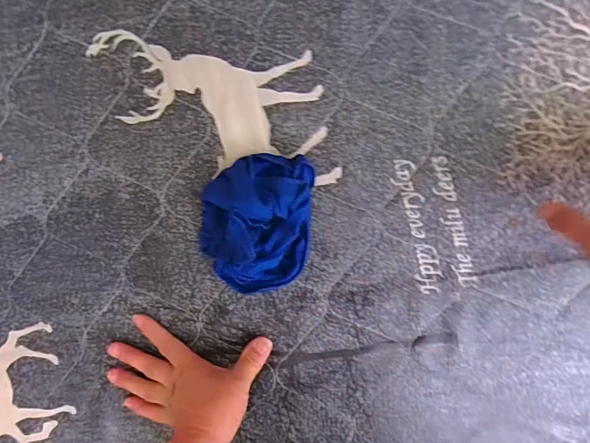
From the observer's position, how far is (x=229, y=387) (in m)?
0.414

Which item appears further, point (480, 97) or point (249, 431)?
point (249, 431)

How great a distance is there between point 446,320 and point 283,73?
323mm

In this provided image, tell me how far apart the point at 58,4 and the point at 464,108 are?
18.00 inches

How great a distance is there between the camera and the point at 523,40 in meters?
0.426

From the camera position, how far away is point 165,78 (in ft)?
1.430

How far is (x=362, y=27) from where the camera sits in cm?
42.5

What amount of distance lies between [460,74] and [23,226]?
0.522 m

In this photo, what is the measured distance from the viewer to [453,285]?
453 millimetres

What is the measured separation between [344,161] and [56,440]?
49.8 cm

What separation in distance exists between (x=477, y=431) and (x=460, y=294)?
0.530 ft

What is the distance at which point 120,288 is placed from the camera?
18.30 inches

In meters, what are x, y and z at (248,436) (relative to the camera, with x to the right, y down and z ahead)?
(-0.058, 0.260, 0.480)

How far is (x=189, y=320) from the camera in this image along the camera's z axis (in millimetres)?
466

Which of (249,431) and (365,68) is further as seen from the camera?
(249,431)

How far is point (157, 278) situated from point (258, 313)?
126 mm

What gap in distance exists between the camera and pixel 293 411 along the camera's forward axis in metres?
0.475

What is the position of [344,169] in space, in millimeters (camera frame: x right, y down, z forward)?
(53, -56, 442)

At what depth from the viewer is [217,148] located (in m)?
0.444

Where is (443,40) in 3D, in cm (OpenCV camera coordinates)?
(15.1, -18.5, 42.6)

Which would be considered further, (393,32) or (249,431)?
(249,431)
